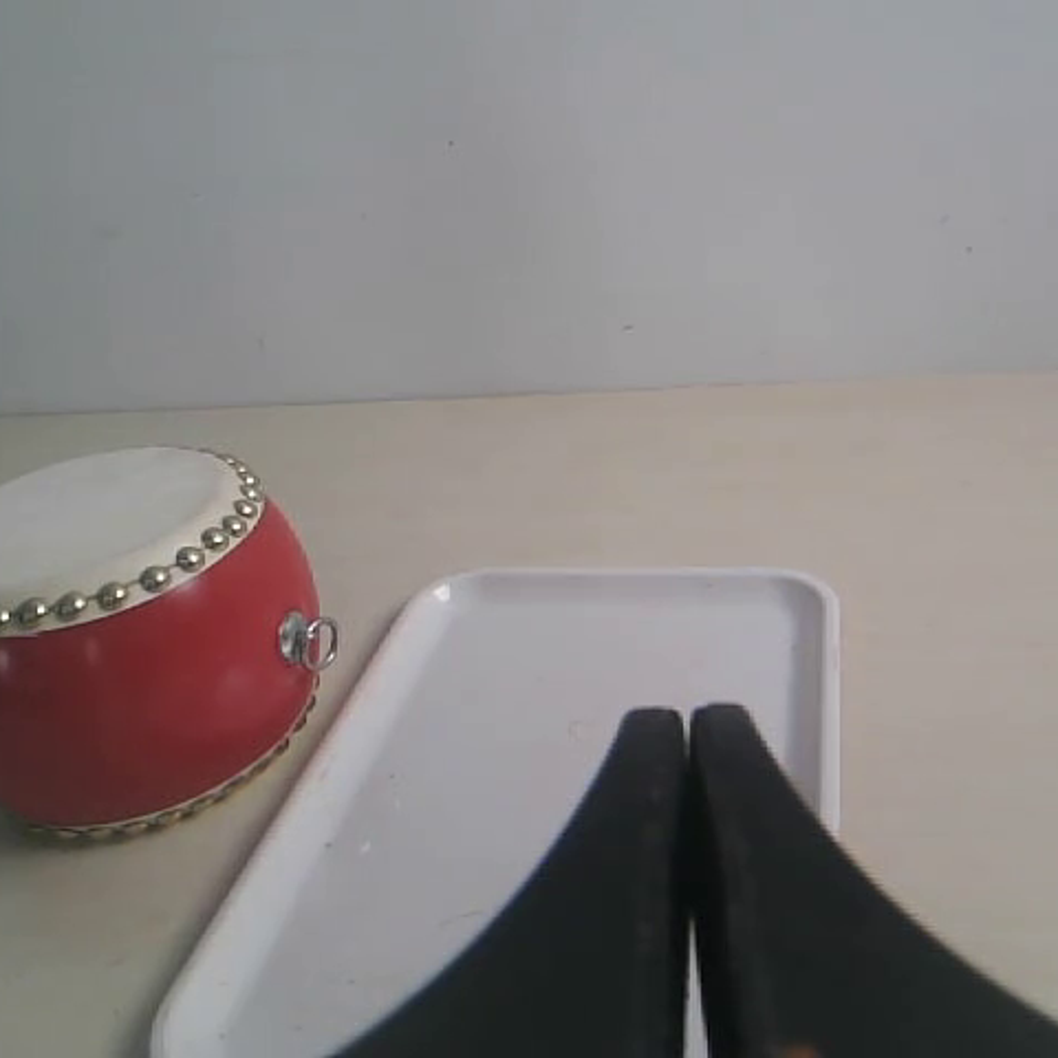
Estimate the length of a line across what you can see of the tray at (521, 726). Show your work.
Actual size ≈ 24.7 cm
Edges: (231, 887), (839, 614)
Size in the image = √((839 - 231)² + (887 - 614)²) = 666 px
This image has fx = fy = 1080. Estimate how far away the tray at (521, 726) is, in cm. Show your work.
Depth = focal length × actual size / size in the image = 1080 × 24.7 / 666 = 40.1 cm
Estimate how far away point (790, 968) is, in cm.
7.0
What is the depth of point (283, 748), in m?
0.422
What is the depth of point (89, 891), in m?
0.370
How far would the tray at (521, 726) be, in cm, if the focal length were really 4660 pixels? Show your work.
Depth = focal length × actual size / size in the image = 4660 × 24.7 / 666 = 172.8 cm
